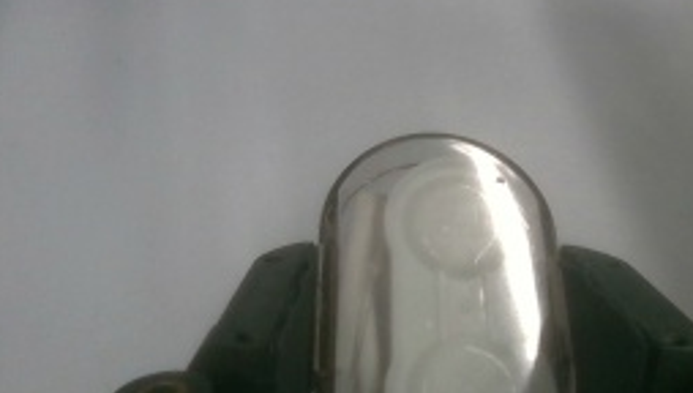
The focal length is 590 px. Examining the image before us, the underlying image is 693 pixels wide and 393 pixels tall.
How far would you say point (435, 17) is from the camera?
187 mm

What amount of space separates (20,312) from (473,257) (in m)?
0.107

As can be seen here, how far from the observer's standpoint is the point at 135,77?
0.171m

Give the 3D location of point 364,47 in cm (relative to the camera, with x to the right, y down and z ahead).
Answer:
(0.6, -4.4, 18.0)

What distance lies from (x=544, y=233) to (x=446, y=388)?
0.029m

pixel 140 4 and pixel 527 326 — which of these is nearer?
pixel 527 326

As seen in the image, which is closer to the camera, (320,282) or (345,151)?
(320,282)

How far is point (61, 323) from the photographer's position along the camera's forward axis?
0.441 feet

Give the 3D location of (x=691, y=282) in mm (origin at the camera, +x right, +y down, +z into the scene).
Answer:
(88, 22, 143)

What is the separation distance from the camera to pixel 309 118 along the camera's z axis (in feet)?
0.544

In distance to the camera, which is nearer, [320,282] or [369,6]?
[320,282]

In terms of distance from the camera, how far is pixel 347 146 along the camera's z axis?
0.530 ft

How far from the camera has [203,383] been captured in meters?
0.068

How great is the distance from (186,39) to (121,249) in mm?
68

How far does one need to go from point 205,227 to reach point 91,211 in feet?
0.093

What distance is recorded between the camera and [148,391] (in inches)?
2.65

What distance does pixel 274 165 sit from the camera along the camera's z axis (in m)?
0.158
